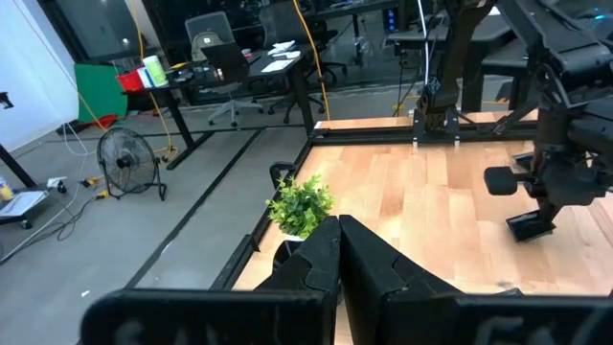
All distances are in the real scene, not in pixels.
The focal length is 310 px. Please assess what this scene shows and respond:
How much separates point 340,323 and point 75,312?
63.41 inches

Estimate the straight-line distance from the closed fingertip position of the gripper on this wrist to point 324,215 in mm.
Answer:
437

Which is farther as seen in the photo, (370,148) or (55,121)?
(55,121)

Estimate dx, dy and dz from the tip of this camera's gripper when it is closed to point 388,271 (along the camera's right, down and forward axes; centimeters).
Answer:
(0.7, 0.1, -4.4)

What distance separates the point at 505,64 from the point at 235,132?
2333 mm

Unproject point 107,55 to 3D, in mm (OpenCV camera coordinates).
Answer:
(-2366, -1421, 3602)

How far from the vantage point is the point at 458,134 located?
79.6 cm

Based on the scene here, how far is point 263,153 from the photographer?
2473 millimetres

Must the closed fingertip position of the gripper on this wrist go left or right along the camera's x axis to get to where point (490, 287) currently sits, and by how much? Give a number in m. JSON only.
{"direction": "right", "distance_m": 0.267}

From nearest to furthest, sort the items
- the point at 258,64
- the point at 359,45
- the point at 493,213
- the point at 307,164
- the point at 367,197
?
the point at 493,213, the point at 367,197, the point at 307,164, the point at 258,64, the point at 359,45

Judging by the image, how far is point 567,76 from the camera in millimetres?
393

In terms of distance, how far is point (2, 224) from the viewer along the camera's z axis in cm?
216.3

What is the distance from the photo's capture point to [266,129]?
2832mm

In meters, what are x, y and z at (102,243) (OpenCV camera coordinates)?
(-1.266, 0.415, 1.884)

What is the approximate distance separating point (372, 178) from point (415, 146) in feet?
0.580

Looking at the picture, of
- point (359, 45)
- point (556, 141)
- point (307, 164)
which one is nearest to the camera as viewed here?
point (556, 141)

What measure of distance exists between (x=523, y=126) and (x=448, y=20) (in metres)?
0.365

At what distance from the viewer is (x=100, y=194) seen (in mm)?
2374

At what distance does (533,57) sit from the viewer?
0.428 metres

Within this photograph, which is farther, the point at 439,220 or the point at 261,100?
the point at 261,100

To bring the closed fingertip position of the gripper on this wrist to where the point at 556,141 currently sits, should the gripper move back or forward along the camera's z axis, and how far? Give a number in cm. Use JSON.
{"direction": "forward", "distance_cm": 30.6}

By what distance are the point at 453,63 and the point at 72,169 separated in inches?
132.29

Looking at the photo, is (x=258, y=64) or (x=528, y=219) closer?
(x=528, y=219)

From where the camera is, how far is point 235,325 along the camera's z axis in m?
0.035

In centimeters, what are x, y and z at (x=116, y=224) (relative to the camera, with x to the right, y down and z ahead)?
(-127.3, 32.0, 203.0)

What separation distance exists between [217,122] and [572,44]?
10.136 feet

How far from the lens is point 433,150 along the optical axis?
2.586ft
